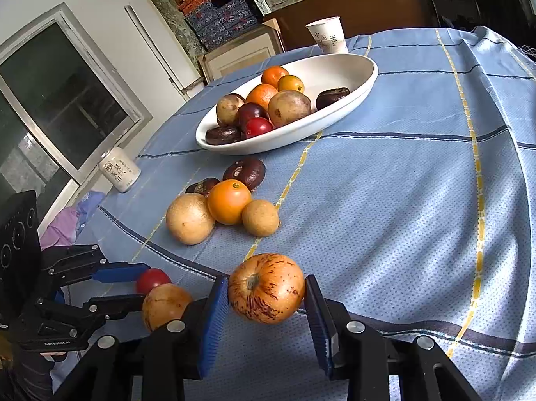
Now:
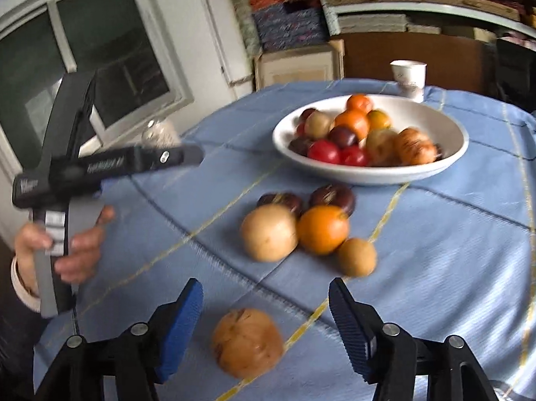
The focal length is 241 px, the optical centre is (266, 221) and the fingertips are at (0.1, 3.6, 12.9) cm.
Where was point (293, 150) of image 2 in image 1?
[210, 139]
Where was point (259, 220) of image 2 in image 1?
[173, 210]
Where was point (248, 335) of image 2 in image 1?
[159, 299]
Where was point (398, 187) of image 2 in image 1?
[310, 140]
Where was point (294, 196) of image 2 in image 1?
[213, 180]
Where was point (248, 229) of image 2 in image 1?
[168, 220]
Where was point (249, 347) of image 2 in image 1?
[163, 310]
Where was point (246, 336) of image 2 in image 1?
[157, 300]
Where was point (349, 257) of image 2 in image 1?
[249, 220]
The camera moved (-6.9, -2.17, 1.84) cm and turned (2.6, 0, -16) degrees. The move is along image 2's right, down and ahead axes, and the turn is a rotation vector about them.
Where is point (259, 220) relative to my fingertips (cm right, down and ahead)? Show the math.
Match in image 1: (173, 210)
Lens distortion: small
Without the rotation = (173, 210) rotated by (-2.6, 0, 16) degrees = (178, 196)
Parallax in x = 178 - 259 = -81 px
Pixels from centre = 178 - 266 = -88 px
Depth = (focal length * move right - pixels from centre * move ahead) / parallax = (241 * (-6.9) - (-88) * 1.84) / (-81) = (-1662.9 - (-161.92)) / (-81) = -1500.98 / (-81) = 18.5 cm
Right of the camera = (x - centre x) * depth / focal length = (259 - 266) * 18.5 / 241 = -0.5 cm
Down from the camera = (y - centre y) * depth / focal length = (220 - 221) * 18.5 / 241 = -0.1 cm
From the fingertips = (right, down, depth) - fingertips = (-0.5, -0.1, 18.5) - (0.1, 3.6, 12.9) = (-0.6, -3.7, 5.6) cm
Between the fingers? no
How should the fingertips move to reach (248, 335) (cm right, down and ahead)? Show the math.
Match in image 1: (159, 299)
Lens distortion: too large to triangulate
Estimated depth: about 11.8 cm
Right of the camera: about -1.0 cm
Down from the camera: about 6.1 cm
From the fingertips = (right, down, depth) - fingertips = (-1.0, 6.1, 11.8) - (0.1, 3.6, 12.9) = (-1.1, 2.5, -1.1) cm
Between the fingers? no
